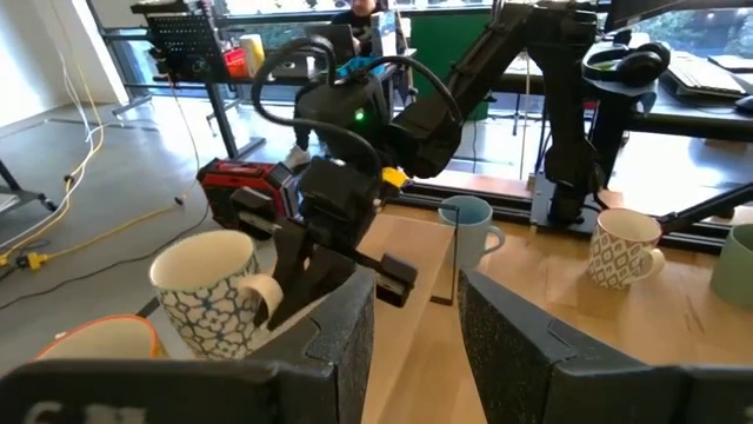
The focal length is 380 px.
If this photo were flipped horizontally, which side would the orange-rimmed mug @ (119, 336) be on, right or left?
right
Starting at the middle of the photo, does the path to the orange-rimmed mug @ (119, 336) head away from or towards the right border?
away from
